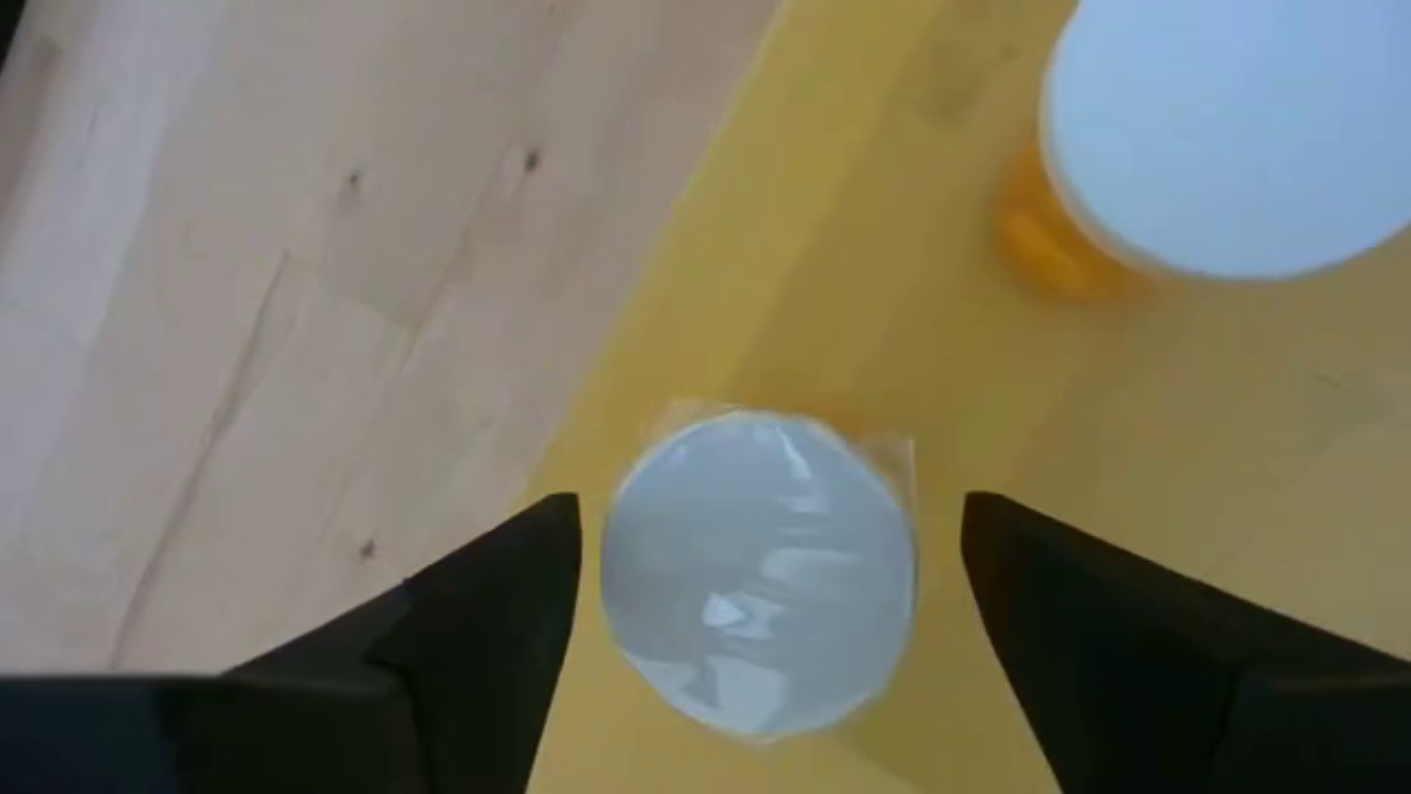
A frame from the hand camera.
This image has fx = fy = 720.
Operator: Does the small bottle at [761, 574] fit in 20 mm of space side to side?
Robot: Nope.
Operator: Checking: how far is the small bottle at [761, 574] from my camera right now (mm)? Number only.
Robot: 97
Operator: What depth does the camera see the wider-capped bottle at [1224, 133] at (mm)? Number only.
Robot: 83
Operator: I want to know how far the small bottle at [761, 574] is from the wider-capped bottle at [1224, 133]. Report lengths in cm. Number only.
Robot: 7.8
